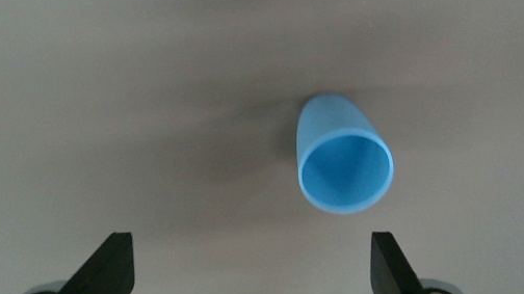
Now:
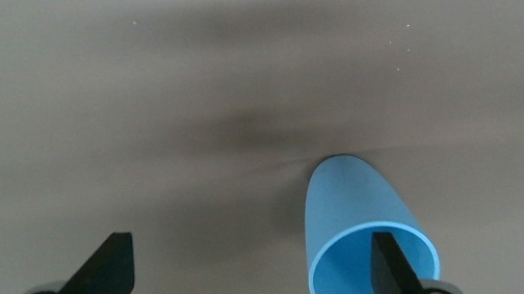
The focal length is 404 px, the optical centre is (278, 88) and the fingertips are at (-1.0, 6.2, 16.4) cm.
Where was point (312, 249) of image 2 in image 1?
[298, 150]
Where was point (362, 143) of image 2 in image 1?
[341, 84]
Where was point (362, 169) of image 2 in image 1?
[340, 101]
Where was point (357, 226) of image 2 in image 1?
[333, 136]
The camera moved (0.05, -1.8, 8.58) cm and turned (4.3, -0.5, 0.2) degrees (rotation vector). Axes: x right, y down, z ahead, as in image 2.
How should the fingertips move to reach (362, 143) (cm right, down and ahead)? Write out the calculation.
In image 1: (341, 84)
Lens distortion: small
With the camera's turn undone = (341, 84) rotated by (-4.3, 0.5, -0.2) degrees = (345, 114)
Disparity in y = 114 − 143 = -29 px
Pixels from centre = 114 − 88 = 26 px
Depth = (focal length × move down − pixels from centre × move ahead) / disparity = (404 × (-1.8) − 26 × 8.58) / (-29) = (-727.2 − 223.08) / (-29) = -950.28 / (-29) = 32.8 cm
Right of the camera = (x − centre x) × depth / focal length = (362 − 278) × 32.8 / 404 = 6.8 cm
Down from the camera = (y − centre y) × depth / focal length = (143 − 88) × 32.8 / 404 = 4.5 cm
From the fingertips = (right, down, depth) − fingertips = (6.8, 4.5, 32.8) − (-1.0, 6.2, 16.4) = (7.8, -1.7, 16.4) cm
Would the fingertips close on that exact spot? no
